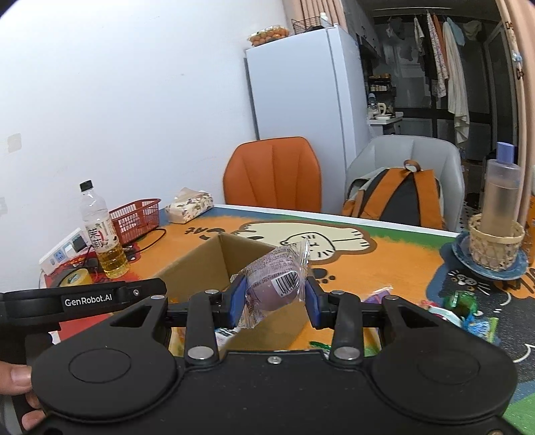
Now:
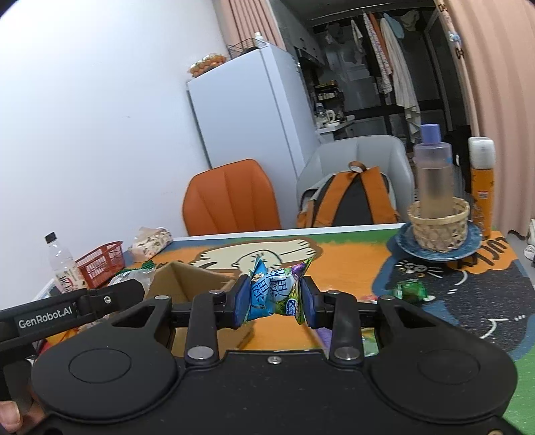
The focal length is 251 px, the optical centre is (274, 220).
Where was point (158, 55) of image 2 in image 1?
[219, 18]
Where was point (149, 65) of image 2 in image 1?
[208, 26]
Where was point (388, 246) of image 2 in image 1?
[440, 253]
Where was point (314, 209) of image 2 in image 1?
[363, 200]
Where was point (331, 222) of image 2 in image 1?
[379, 216]
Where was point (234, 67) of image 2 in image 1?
[297, 42]
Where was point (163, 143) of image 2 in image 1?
[214, 106]
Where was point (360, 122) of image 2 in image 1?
[407, 121]
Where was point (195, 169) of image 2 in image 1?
[242, 138]
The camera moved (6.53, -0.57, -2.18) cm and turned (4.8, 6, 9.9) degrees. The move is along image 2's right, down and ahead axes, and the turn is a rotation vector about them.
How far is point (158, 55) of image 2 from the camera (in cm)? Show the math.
Same point in image 1: (219, 18)
Lens distortion: too large to triangulate
Depth ~ 105.6 cm
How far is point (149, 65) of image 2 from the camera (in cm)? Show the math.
Same point in image 1: (208, 26)
Lens distortion: too large to triangulate
Depth ~ 100.8 cm
